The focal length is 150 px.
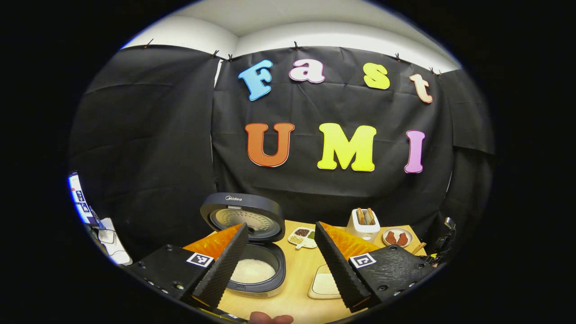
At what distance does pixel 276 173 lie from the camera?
2.823 feet

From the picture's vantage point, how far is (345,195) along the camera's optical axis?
0.765 metres

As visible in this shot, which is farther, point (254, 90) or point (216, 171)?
point (216, 171)

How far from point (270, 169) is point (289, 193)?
203 mm

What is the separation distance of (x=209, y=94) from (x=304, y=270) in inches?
48.55

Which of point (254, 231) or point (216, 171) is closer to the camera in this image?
point (254, 231)

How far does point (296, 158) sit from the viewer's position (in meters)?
0.824

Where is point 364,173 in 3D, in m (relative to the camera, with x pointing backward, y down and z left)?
(-0.731, 0.065, -0.443)

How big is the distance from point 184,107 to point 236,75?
1.480 feet

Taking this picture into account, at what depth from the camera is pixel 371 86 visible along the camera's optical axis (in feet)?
2.029

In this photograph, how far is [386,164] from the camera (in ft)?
2.209

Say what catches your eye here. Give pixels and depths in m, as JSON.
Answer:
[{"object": "rice cooker", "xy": [252, 270], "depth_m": 0.336}]

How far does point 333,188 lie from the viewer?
2.575 ft

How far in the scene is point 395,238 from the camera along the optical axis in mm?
466

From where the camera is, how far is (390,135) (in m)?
0.648

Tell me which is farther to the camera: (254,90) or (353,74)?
(254,90)

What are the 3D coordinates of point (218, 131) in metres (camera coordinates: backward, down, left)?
(-0.878, -0.253, 0.468)

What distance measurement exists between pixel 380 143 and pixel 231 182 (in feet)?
3.277
